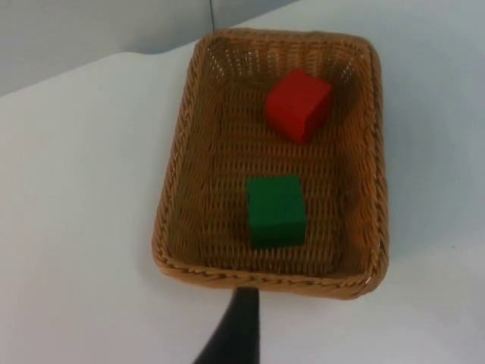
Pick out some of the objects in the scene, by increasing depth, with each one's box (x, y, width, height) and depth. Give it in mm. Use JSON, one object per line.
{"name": "green cube", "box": [246, 175, 61, 74], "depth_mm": 395}
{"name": "red cube", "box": [266, 70, 67, 75], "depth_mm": 461}
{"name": "brown wicker basket", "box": [152, 29, 237, 270], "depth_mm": 506}

